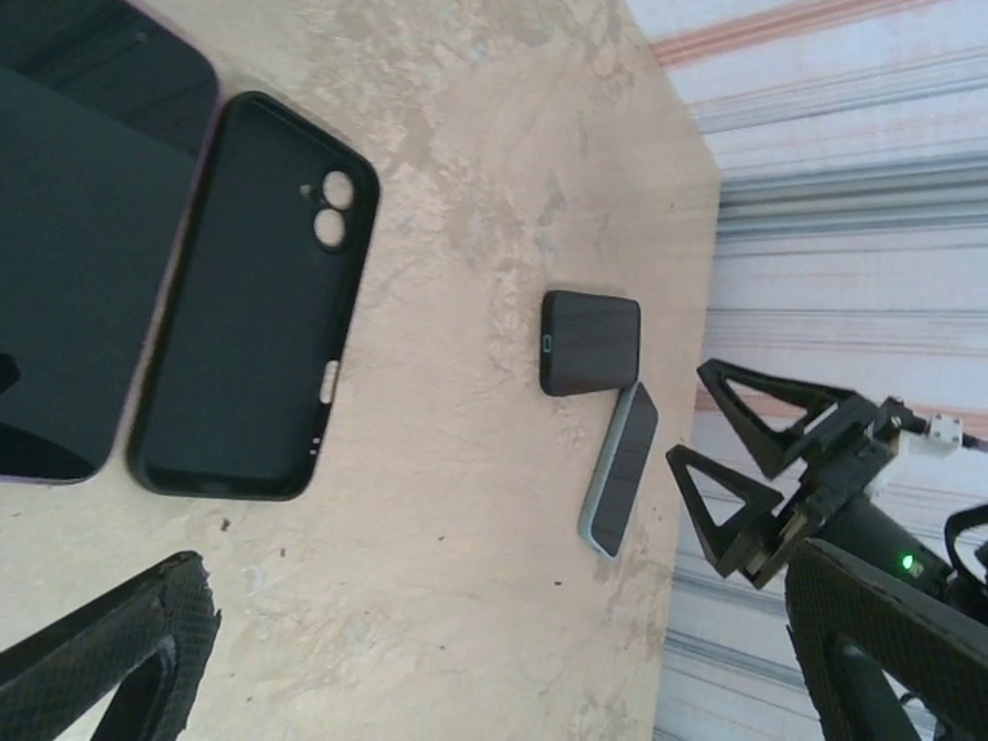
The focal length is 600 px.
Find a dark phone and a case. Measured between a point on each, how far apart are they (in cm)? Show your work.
Dark phone: at (593, 343), depth: about 45.9 cm
Case: at (255, 303), depth: about 23.1 cm
Gap in the image plane: about 17.0 cm
Depth gap = 45.9 - 23.1 = 22.8 cm
Total distance = sqrt(gap in the image plane^2 + depth gap^2) = sqrt(17.0^2 + 22.8^2) = 28.4 cm
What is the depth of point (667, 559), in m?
0.659
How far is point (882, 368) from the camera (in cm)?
66.5
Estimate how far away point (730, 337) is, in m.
0.764
